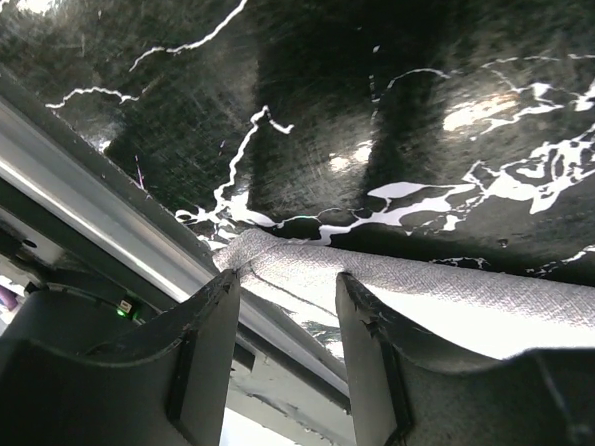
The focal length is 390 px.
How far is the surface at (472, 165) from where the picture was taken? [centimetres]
10.9 cm
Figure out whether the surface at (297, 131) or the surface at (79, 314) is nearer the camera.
The surface at (297, 131)
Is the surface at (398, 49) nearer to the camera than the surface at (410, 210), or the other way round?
The surface at (398, 49)
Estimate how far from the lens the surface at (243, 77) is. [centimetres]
10.2 cm
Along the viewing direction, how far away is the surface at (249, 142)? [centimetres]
11.8 cm
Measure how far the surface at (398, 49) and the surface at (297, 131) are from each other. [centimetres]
3.5 cm
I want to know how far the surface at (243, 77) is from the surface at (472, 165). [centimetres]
6.7 cm
